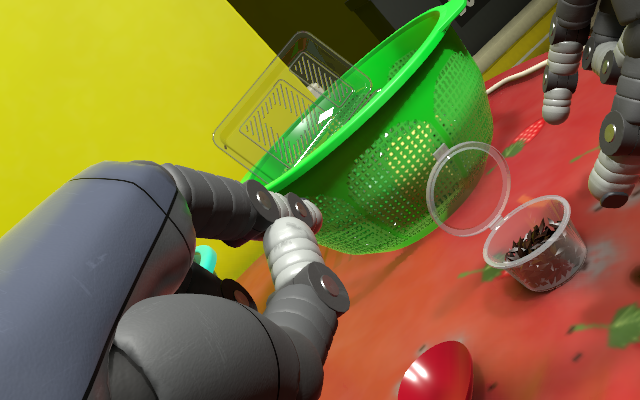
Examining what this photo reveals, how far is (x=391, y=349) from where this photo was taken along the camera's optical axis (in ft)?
1.22

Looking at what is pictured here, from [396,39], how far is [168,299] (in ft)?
1.55

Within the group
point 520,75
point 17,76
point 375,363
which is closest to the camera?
point 375,363

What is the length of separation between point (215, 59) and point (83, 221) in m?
0.67

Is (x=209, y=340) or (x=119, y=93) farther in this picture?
(x=119, y=93)

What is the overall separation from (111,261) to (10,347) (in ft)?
0.09

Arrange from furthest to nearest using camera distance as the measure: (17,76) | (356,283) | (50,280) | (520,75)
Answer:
(17,76), (520,75), (356,283), (50,280)

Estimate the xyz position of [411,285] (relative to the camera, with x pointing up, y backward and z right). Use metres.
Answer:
(-0.059, -0.416, 0.064)

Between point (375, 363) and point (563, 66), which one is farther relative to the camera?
point (375, 363)

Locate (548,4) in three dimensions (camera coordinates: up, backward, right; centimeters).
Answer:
(33.8, -103.7, 39.6)

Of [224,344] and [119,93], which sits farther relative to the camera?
[119,93]

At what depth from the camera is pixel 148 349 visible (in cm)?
9.4

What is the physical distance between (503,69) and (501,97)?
1.718 feet

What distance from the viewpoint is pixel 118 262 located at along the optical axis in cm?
10.4

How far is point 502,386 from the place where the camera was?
27.8cm

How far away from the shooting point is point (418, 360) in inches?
12.39

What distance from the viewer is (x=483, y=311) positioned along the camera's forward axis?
33.3cm

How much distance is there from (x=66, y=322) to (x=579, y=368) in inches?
8.94

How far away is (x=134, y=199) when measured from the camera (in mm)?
120

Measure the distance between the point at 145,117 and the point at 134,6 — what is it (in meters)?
0.13

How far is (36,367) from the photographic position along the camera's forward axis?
78mm

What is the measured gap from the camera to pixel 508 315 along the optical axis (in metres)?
0.31

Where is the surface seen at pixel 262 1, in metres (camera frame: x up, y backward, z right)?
(0.622, -1.877, -0.180)
